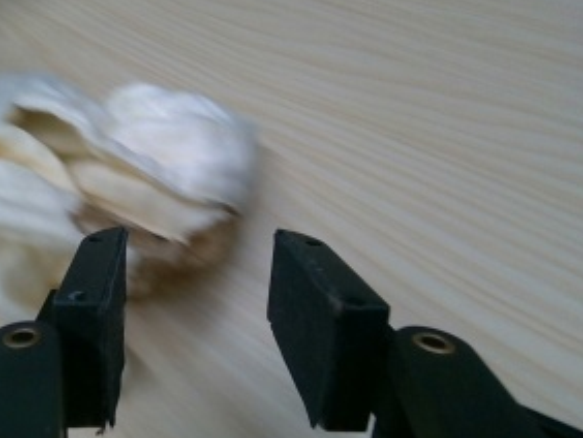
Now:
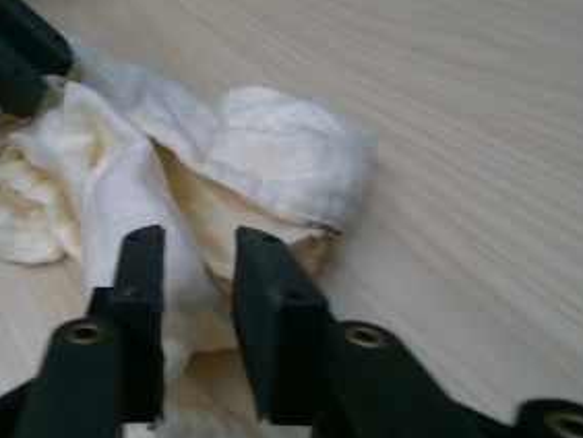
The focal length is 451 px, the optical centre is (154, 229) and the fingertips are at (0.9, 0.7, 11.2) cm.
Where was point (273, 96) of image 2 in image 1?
[160, 92]
